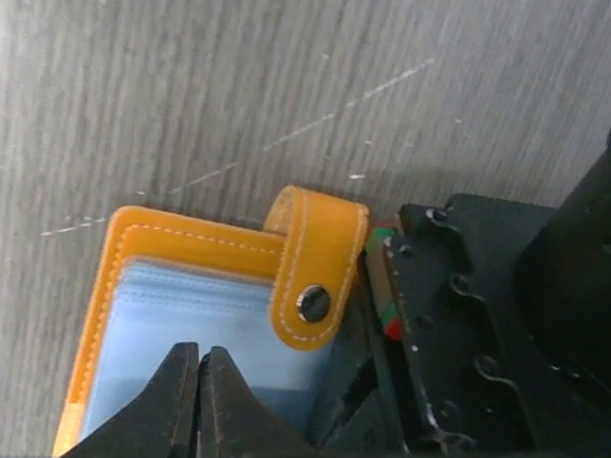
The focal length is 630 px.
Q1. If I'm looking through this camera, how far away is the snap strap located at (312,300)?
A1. 15.6 cm

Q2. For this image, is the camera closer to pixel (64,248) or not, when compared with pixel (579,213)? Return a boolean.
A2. false

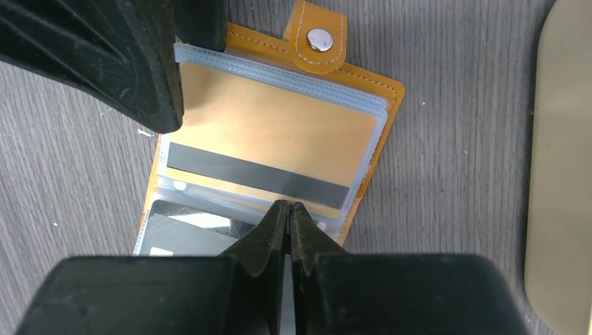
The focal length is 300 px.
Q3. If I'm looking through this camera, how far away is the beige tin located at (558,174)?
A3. 12.6 cm

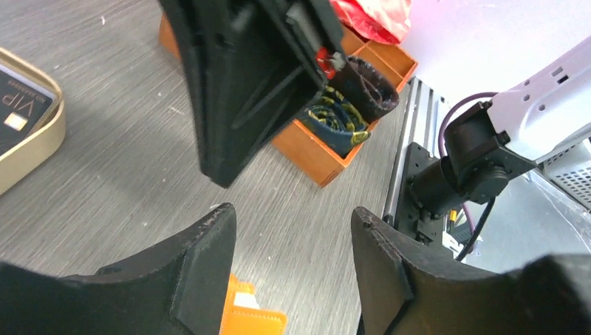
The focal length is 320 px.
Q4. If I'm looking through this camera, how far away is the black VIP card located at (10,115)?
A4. 21.9 cm

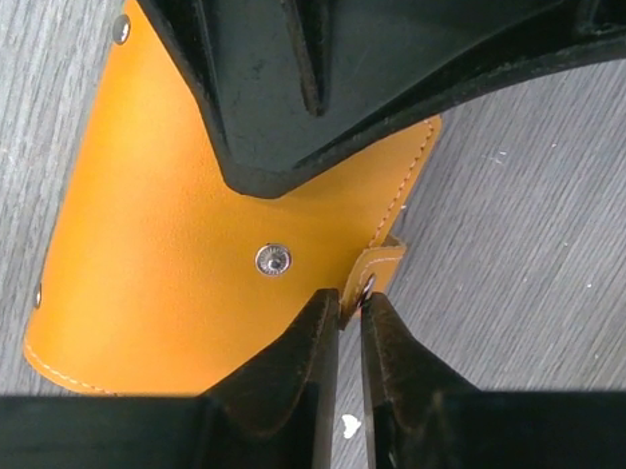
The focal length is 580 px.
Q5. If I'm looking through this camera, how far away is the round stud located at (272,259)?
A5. 14.6 cm

